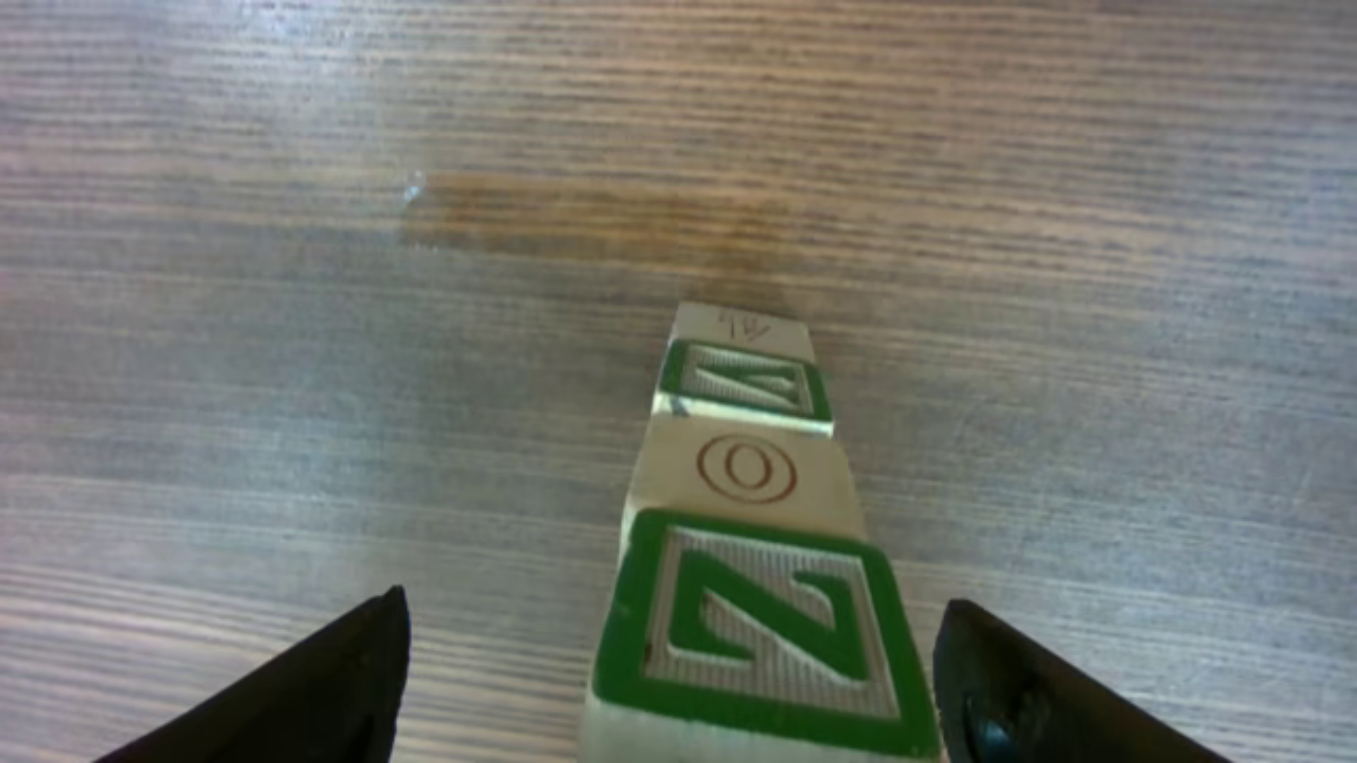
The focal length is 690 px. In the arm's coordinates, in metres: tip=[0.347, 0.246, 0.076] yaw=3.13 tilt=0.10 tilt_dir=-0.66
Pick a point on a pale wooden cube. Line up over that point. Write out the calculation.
Pale wooden cube: pixel (713, 325)
Spot straight below the gripper: (701, 394)
Error right in the picture ≈ 0.003 m
Error up in the picture ≈ 0.024 m
Picture right, in the arm's axes = (cos(yaw), sin(yaw)) = (cos(3.13), sin(3.13)) = (-1.000, 0.012)
Picture up, in the arm's axes = (-sin(yaw), cos(yaw)) = (-0.012, -1.000)
Move = error right × picture right + error up × picture up = 0.003 × (-1.000, 0.012) + 0.024 × (-0.012, -1.000) = (-0.003, -0.024) m
New position = tip + move = (0.347, 0.246) + (-0.003, -0.024) = (0.344, 0.222) m
Length of the move = √((-0.003)² + (-0.024)²) = 0.024 m
Already lined up (within 0.02 m)? 0.024 ≥ 0.02, so no
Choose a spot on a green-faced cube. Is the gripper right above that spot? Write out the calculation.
Green-faced cube: pixel (755, 668)
Spot straight below the gripper: (701, 394)
Error right in the picture ≈ 0.010 m
Error up in the picture ≈ 0.020 m (measured parallel to the ground, though from here the point appears below the landing spot)
Picture right, in the arm's axes = (cos(yaw), sin(yaw)) = (cos(3.13), sin(3.13)) = (-1.000, 0.012)
Picture up, in the arm's axes = (-sin(yaw), cos(yaw)) = (-0.012, -1.000)
Move = error right × picture right + error up × picture up = 0.010 × (-1.000, 0.012) + 0.020 × (-0.012, -1.000) = (-0.010, -0.020) m
New position = tip + move = (0.347, 0.246) + (-0.010, -0.020) = (0.337, 0.226) m
Length of the move = √((-0.010)² + (-0.020)²) = 0.022 m
Lined up (within 0.02 m)? 0.022 ≥ 0.02, so no
